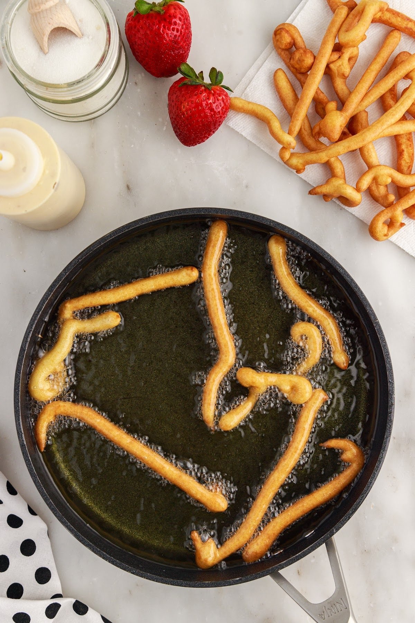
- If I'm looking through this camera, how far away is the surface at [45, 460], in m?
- The depth is 0.544 metres.
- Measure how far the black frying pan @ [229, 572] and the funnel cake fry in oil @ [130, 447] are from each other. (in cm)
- I'd say 11.8 centimetres.
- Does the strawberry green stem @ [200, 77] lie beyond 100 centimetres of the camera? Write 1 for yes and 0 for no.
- 0
